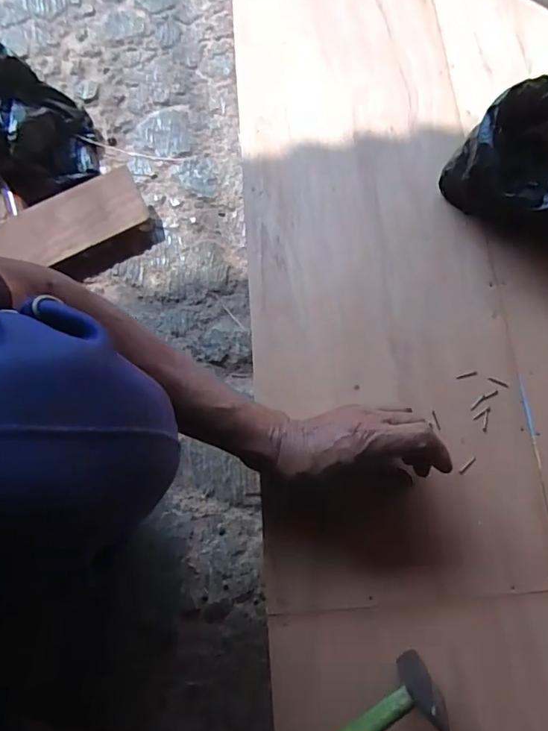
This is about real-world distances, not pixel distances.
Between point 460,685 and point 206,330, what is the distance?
0.446 m

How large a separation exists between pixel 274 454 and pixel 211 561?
0.208m

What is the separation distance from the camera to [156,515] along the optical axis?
559 mm

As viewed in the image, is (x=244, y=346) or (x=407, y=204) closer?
(x=407, y=204)

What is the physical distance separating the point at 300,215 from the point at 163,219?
217mm

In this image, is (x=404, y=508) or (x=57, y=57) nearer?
(x=404, y=508)

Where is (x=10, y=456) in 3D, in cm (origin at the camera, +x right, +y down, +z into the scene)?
(-10.0, 3.5, 19.9)

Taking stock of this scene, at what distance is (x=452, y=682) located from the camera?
39.9 centimetres

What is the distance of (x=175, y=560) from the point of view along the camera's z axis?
0.546 m

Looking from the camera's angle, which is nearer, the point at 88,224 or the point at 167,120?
the point at 88,224

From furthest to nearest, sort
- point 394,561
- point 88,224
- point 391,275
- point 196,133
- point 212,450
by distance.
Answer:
point 196,133
point 88,224
point 212,450
point 391,275
point 394,561

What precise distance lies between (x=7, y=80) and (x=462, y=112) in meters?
0.565

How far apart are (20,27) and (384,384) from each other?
2.656ft

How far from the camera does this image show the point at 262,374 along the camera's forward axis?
505 mm

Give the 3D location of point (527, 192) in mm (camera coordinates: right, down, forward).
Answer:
(249, -169, 496)

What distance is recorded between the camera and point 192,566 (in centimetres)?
54.5

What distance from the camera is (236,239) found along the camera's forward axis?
0.681m

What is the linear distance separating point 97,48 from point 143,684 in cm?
86.1

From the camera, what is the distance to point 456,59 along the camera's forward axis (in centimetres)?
63.4

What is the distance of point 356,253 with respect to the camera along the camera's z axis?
54.3 cm

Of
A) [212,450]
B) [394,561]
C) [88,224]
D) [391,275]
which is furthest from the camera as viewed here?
[88,224]

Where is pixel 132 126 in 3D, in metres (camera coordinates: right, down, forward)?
(-0.203, -0.344, 0.759)

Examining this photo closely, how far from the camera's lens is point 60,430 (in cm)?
20.0
